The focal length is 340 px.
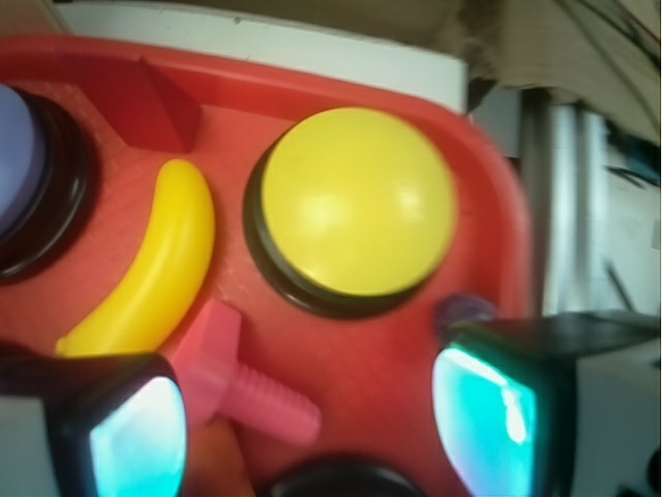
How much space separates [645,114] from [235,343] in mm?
253

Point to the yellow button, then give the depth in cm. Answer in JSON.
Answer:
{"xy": [357, 202], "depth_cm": 11.6}

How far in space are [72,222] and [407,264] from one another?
0.430ft

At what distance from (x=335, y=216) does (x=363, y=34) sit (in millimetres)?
126

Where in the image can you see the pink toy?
(243, 375)

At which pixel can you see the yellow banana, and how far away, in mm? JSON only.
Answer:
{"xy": [156, 274], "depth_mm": 120}

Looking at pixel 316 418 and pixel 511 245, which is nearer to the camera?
pixel 316 418

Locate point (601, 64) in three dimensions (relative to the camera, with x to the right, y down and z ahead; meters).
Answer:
(0.157, -0.103, 0.167)

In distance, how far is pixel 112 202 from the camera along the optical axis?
0.472 ft

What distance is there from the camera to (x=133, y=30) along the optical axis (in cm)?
16.4

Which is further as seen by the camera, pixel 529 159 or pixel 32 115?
pixel 529 159

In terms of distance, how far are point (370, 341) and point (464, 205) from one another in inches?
3.10

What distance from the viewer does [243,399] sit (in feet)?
0.371

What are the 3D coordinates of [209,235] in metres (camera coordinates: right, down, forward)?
(-0.040, -0.007, 0.131)

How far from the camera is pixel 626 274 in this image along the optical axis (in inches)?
6.82

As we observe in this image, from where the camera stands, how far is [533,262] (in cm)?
14.9

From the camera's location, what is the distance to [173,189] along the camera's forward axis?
0.415 feet

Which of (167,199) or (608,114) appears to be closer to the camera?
(167,199)

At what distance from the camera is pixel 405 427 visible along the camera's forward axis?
13.9 centimetres

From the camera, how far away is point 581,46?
0.166m
